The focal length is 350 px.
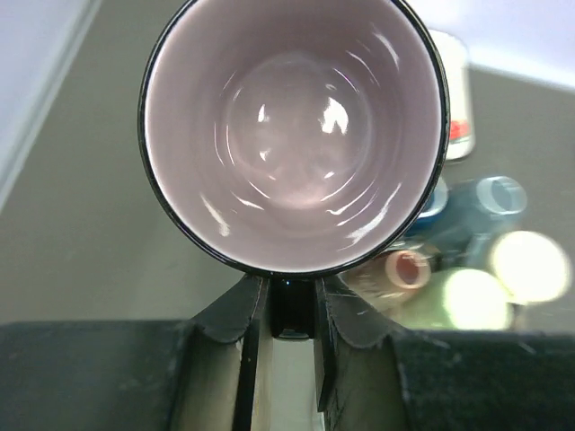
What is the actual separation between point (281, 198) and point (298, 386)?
32.2 cm

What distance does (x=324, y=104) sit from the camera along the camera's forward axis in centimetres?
12.7

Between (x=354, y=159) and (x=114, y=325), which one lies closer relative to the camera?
(x=114, y=325)

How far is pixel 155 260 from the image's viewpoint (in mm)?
409

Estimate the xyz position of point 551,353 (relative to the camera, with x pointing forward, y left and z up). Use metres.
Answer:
(0.032, -0.024, -0.013)

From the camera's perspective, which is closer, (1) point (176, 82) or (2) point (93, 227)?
(1) point (176, 82)

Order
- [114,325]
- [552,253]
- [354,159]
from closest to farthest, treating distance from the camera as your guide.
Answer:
[114,325], [354,159], [552,253]

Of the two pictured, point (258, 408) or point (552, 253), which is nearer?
point (258, 408)

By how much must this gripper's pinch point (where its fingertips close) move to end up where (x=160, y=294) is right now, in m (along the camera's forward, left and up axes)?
(0.247, 0.150, -0.070)

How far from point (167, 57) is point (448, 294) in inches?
13.74

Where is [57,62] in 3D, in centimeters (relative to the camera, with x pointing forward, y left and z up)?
(48.7, 33.0, 21.6)

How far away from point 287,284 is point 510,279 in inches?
14.24

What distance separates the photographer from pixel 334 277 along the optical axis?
112mm

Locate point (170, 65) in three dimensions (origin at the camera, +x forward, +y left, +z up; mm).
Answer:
(98, 34, 43)

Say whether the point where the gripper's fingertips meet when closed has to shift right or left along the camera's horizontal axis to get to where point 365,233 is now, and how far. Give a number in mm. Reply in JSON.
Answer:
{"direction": "right", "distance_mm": 21}

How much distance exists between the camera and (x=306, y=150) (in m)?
0.130

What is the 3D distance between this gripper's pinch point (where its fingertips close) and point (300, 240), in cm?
3.5

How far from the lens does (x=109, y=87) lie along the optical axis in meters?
0.485

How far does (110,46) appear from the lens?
51.2 centimetres

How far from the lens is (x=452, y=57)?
2.007 feet

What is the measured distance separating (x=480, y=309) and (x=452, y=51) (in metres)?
0.475

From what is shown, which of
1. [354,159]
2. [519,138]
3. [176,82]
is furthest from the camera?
[519,138]

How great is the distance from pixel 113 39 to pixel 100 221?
0.290 m

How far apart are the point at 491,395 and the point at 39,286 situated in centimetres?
46.1

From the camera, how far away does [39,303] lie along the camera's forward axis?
0.373 metres

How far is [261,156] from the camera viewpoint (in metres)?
0.130

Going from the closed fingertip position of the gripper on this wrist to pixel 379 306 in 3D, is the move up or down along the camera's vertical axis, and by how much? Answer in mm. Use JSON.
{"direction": "down", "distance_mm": 85}
